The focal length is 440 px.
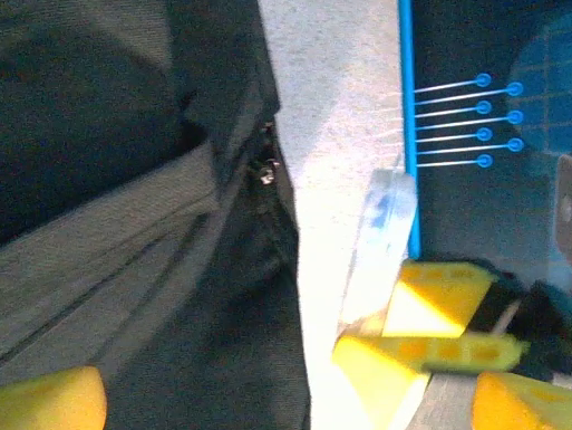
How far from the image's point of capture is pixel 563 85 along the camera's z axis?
0.555m

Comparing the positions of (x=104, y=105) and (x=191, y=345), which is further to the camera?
(x=191, y=345)

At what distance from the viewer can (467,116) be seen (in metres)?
0.624

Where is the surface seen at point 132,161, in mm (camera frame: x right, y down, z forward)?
(-51, -18, 144)

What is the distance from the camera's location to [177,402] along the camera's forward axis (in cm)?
21.6

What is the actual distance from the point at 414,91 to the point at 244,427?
1.852 ft

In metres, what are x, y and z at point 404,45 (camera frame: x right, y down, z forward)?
(0.172, -0.246, 0.641)

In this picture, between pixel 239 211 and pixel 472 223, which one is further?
pixel 472 223

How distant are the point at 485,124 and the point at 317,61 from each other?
0.317 meters

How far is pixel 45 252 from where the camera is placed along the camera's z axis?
11.6 cm

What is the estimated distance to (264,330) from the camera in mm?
252

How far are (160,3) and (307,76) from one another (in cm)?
27.2

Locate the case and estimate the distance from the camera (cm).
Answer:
[379,229], 14.9 cm

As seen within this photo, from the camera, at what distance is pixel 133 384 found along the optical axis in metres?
0.194

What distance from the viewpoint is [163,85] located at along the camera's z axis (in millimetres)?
152

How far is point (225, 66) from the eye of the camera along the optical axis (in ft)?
0.698

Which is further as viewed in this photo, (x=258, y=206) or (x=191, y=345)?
(x=258, y=206)

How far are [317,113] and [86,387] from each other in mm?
362
